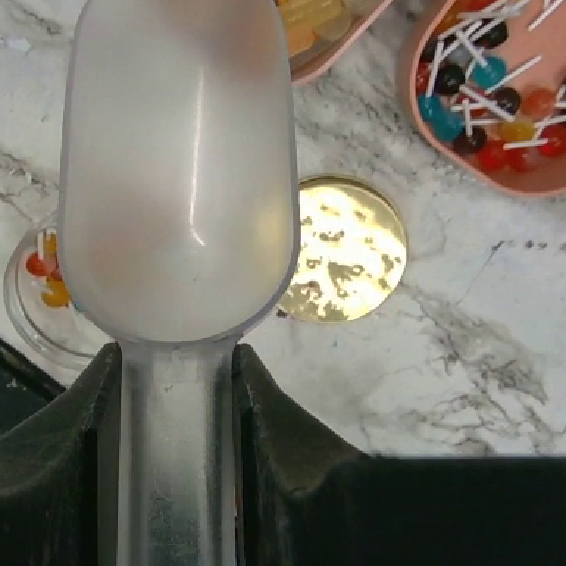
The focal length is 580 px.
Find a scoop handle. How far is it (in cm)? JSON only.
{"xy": [172, 422], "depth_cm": 12.7}
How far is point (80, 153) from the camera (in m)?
0.138
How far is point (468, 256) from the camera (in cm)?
31.7
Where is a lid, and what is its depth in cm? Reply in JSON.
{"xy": [343, 249], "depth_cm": 31.0}
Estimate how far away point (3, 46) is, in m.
0.295
